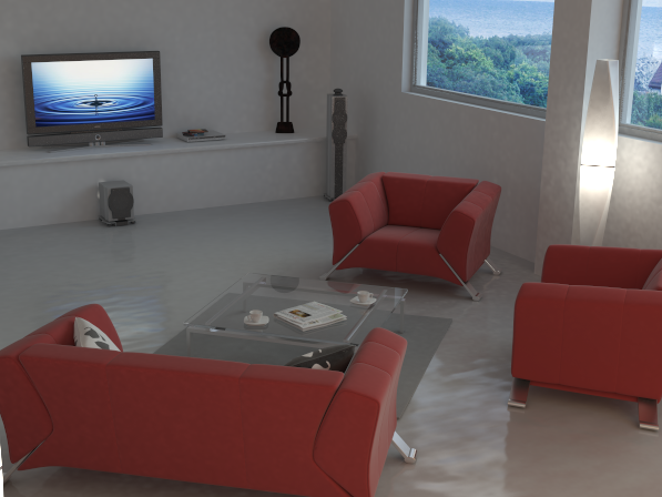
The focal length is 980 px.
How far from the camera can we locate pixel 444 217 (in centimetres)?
792

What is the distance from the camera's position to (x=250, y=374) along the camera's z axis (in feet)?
13.5

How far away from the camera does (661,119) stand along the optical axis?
712cm

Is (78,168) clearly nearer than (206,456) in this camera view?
No

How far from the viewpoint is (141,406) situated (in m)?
4.23

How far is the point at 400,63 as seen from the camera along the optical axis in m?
9.81

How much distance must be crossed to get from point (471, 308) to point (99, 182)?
4133 mm

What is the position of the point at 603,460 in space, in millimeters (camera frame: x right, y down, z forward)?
(1374, 1070, 4974)

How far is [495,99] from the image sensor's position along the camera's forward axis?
8.77 metres

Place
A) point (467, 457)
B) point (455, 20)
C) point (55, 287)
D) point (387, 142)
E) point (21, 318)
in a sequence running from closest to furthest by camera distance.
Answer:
point (467, 457) → point (21, 318) → point (55, 287) → point (455, 20) → point (387, 142)

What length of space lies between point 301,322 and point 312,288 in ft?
2.47

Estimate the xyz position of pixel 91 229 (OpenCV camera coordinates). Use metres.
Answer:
(-2.26, -0.18, 9.24)

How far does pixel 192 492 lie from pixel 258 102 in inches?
266

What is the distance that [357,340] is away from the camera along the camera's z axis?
18.8ft

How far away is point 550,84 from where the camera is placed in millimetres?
7624

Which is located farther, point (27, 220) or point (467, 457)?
point (27, 220)

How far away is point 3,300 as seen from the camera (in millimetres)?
7228

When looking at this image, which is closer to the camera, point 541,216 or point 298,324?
point 298,324

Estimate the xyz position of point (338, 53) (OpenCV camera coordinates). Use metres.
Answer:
(0.08, -2.15, 10.88)

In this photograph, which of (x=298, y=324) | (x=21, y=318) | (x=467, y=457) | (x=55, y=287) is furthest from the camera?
(x=55, y=287)

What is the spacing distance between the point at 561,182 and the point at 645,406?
2.65m

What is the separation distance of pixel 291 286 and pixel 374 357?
92.3 inches

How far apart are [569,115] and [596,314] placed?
8.42 ft
